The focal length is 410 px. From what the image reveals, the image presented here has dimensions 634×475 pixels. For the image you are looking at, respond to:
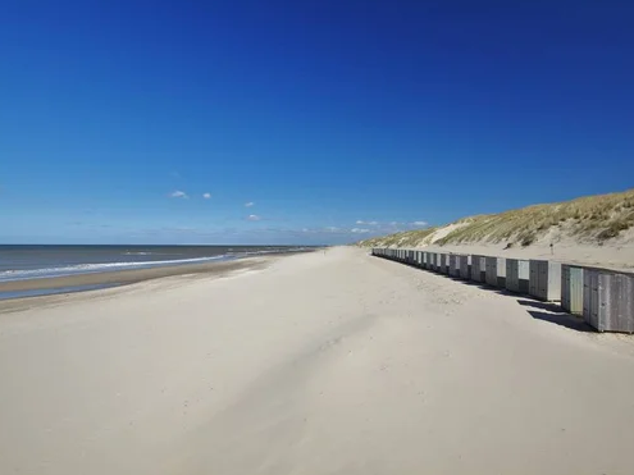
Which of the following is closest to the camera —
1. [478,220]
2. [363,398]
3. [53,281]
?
[363,398]

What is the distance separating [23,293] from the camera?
17977 millimetres

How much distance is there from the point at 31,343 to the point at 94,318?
2.55 m

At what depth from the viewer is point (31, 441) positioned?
13.9 ft

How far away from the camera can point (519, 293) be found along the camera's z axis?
42.8ft

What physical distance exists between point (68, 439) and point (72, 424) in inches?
14.2

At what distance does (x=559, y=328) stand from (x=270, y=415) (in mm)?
6454

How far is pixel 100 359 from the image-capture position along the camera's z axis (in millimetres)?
6942

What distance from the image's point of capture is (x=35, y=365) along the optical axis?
6779 millimetres

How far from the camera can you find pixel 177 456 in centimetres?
382

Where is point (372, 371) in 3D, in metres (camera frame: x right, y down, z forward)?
(0.80, 1.94, 5.79)

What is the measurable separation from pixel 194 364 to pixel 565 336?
262 inches

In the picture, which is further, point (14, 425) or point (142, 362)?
point (142, 362)

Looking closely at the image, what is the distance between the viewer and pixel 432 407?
4.57 metres

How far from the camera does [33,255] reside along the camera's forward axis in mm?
68994

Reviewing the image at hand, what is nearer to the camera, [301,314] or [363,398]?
[363,398]

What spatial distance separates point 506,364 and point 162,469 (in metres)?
4.78

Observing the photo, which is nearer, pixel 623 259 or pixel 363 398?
pixel 363 398

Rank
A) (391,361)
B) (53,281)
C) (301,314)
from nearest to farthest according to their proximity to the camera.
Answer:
1. (391,361)
2. (301,314)
3. (53,281)

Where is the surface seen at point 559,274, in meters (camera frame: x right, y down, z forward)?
(7.05, 1.09, 11.53)

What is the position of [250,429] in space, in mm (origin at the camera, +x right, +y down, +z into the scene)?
(-700, 2039, 4292)

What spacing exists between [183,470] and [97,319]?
831cm

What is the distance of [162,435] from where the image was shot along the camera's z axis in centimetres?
422
